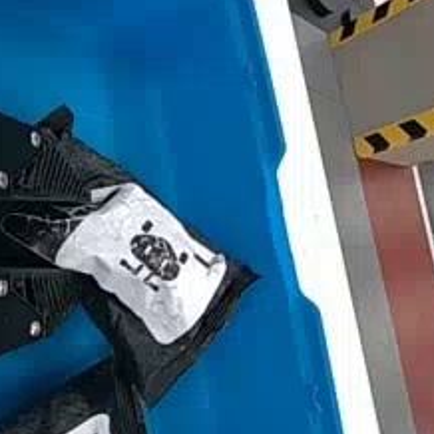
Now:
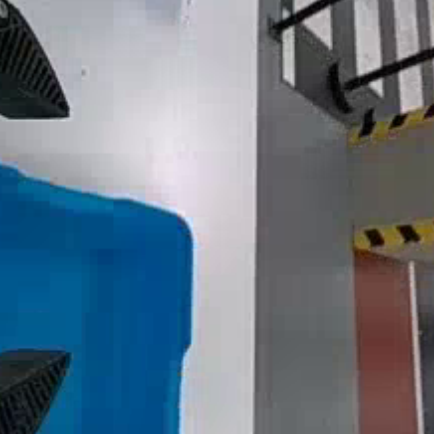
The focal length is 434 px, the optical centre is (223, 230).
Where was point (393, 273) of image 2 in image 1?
[399, 180]
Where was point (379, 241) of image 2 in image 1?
[383, 145]
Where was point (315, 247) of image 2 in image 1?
hidden
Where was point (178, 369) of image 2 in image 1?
[276, 183]
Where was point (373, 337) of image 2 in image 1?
[392, 246]
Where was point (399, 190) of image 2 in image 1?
[395, 85]
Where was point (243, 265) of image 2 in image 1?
[297, 100]
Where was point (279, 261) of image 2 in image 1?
hidden
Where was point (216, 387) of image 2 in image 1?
[301, 247]
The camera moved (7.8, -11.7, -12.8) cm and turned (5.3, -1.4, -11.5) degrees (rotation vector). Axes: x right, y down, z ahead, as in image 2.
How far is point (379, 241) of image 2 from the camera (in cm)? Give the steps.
In image 1: (383, 145)
Lens distortion: small
Without the rotation = (383, 145) rotated by (-5.3, 1.4, 11.5) degrees = (403, 220)
Parallax in x = 403 − 379 = 24 px
Pixels from centre = 403 − 223 = 180 px
Depth = (focal length × move right − pixels from centre × move ahead) / parallax = (434 × 7.8 − 180 × (-12.8)) / 24 = (3385.2 − (-2304)) / 24 = 5689.2 / 24 = 237.0 cm
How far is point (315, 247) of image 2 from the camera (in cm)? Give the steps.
In image 1: hidden, so can't triangulate
Estimated depth ≈ 214.6 cm
